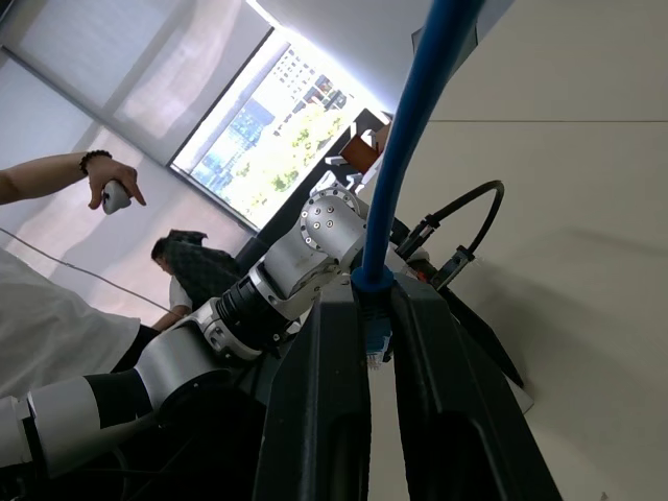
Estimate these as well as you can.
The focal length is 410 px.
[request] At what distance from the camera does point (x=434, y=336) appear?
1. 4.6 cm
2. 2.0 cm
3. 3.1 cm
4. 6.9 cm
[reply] 4
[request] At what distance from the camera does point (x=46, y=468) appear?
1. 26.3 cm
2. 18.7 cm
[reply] 1
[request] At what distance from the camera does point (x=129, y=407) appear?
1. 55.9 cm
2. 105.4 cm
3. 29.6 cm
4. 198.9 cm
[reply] 3
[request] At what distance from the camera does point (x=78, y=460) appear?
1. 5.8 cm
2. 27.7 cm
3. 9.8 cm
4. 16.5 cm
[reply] 2
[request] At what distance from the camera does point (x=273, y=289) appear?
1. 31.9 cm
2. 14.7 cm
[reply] 1
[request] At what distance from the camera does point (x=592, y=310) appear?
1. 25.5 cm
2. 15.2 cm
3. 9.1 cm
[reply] 1
